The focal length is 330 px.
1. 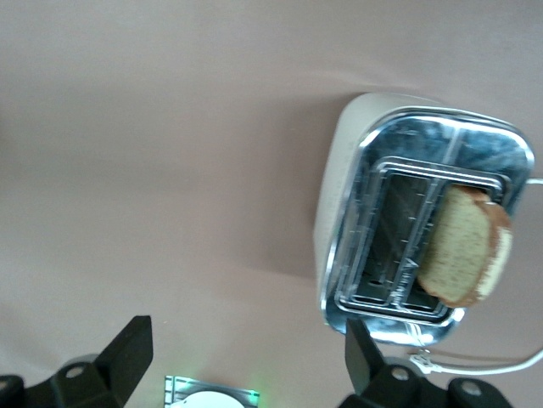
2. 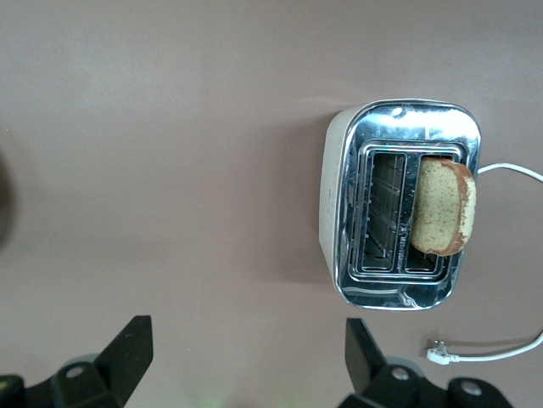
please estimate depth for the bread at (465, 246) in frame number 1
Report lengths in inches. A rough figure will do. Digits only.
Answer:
11
